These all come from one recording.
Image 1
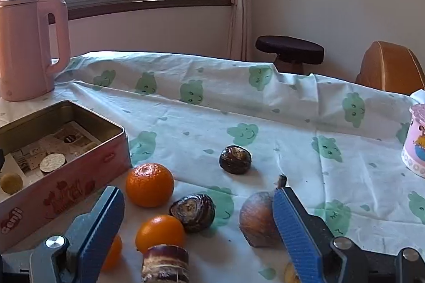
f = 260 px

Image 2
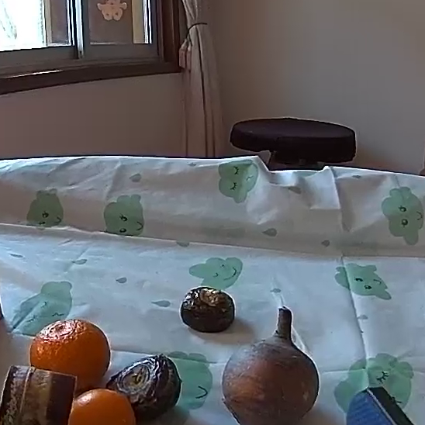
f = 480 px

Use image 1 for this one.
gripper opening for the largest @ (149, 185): 4.6cm.
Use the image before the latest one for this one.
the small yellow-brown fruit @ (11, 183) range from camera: 21.9cm.
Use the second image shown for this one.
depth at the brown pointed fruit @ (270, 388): 21.4cm.
